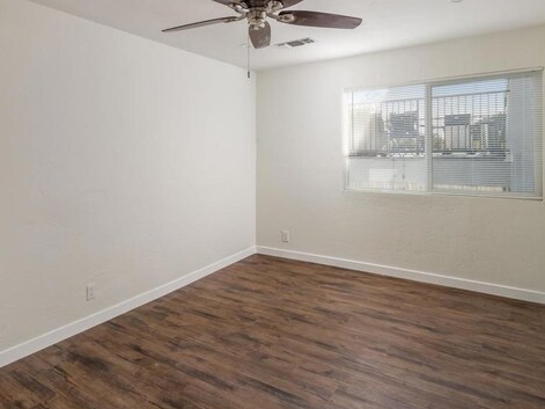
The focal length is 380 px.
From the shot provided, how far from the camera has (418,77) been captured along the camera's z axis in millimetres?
4018

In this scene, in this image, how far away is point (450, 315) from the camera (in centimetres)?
337

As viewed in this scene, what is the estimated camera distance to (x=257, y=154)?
16.9ft

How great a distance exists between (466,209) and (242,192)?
2527mm

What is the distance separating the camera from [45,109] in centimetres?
258

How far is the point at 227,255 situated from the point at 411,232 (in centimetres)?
213

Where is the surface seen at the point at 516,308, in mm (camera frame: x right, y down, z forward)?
(2124, 906, 3534)

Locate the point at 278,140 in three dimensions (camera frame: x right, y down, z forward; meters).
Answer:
(0.07, -0.84, 4.95)

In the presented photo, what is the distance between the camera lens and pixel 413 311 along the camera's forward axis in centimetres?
346

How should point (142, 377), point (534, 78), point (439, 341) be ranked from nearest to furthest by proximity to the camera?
point (142, 377) → point (439, 341) → point (534, 78)

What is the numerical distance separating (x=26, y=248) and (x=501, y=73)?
4.29 meters

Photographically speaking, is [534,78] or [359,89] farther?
[359,89]

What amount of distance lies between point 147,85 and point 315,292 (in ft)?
8.47

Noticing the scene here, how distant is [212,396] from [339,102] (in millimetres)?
3456

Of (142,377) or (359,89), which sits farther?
(359,89)

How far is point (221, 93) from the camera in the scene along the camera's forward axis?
4.40 meters

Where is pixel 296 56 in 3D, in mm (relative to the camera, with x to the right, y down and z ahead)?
(265, -1662, 4218)

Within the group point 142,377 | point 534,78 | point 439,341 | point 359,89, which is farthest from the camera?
point 359,89

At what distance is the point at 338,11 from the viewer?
2851 millimetres

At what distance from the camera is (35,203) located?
2562 mm

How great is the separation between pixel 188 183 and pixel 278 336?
187cm

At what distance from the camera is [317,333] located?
301 centimetres

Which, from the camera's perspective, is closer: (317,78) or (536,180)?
(536,180)
